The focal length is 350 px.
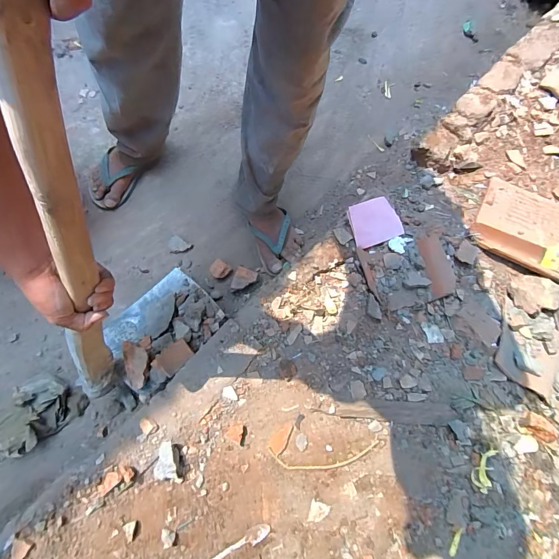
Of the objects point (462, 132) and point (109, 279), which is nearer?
point (109, 279)

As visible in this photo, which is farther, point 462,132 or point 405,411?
point 462,132

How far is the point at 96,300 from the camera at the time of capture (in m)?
0.437

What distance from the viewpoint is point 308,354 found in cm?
73.0

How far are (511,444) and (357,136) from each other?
2.678 feet

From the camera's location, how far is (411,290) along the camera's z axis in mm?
783

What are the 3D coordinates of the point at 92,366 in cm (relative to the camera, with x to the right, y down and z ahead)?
(-30.0, 13.1, 58.2)

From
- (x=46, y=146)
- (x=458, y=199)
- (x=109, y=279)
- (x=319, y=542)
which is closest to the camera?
(x=46, y=146)

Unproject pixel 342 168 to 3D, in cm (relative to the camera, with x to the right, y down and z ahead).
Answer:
(18.1, -32.9, 99.2)

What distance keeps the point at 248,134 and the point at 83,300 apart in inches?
17.81

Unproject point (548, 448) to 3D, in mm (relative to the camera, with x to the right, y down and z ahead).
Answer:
(476, 289, 689)

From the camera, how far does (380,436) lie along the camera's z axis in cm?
67.9

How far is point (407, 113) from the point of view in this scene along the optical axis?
1063 millimetres

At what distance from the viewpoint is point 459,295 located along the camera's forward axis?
2.557ft

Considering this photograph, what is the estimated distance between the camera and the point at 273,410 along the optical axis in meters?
0.692

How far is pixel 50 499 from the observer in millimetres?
608

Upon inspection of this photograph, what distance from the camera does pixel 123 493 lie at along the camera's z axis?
2.065ft

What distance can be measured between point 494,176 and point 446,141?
14.5cm

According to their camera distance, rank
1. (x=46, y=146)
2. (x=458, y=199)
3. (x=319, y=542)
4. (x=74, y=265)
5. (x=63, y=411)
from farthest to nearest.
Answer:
(x=458, y=199), (x=63, y=411), (x=319, y=542), (x=74, y=265), (x=46, y=146)

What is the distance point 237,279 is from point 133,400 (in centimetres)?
32.4

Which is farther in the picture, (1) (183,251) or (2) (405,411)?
(1) (183,251)

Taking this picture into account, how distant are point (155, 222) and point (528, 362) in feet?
2.859

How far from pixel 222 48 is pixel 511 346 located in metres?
1.156
